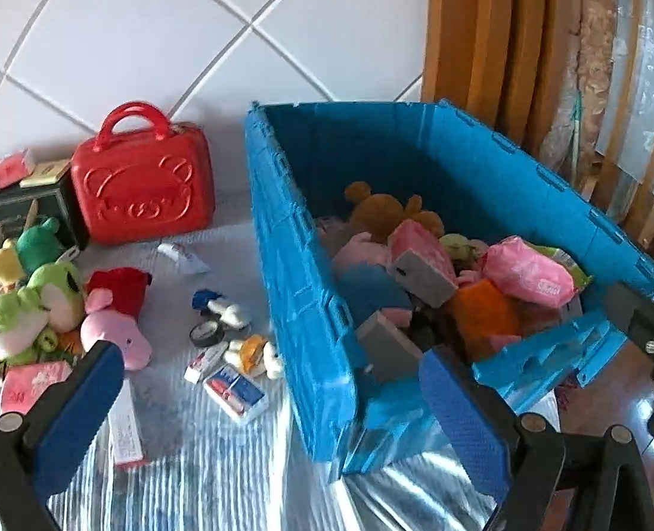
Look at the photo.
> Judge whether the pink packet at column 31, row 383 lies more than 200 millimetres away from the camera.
Yes.
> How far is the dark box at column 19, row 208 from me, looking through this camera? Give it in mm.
It's 575 millimetres away.
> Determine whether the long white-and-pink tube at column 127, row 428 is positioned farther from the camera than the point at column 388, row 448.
Yes.
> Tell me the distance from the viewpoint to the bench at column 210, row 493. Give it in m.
About 0.380 metres from the camera.
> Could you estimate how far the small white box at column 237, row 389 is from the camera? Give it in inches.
About 18.6 inches from the camera.
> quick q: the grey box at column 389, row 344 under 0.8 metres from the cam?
Yes.
